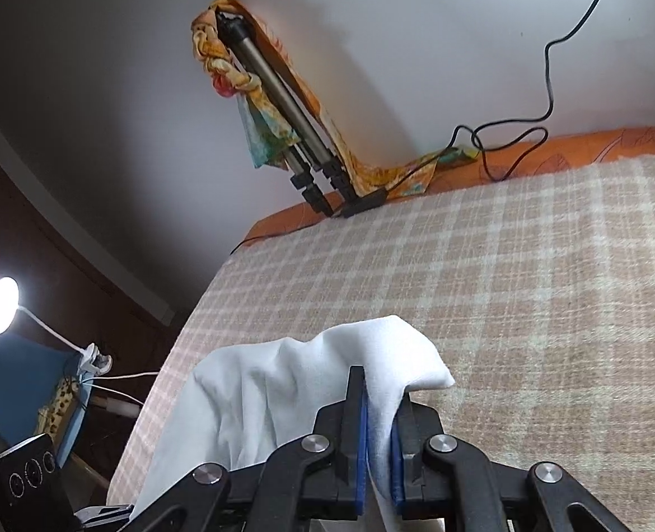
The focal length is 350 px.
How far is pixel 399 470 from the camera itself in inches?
2.79

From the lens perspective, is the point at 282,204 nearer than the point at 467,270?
No

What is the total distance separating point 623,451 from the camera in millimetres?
114

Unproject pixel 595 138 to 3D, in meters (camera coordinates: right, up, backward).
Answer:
(0.283, 0.144, -0.269)

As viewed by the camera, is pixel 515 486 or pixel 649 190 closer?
pixel 515 486

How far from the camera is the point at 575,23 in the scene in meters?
0.22

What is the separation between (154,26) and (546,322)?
699 mm

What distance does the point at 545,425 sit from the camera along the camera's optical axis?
0.16 metres

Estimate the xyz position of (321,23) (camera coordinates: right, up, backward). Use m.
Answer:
(-0.017, 0.295, -0.345)

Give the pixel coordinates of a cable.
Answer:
(513, 143)

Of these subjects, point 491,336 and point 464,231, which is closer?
point 491,336

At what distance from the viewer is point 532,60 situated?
0.28m

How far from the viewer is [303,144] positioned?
0.43 meters

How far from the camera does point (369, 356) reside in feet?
0.39

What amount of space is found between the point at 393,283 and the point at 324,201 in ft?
0.70

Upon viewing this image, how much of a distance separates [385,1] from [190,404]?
42.5cm

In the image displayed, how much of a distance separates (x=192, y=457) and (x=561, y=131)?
459mm

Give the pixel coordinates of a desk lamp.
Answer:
(4, 311)

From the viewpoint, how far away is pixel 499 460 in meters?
0.16
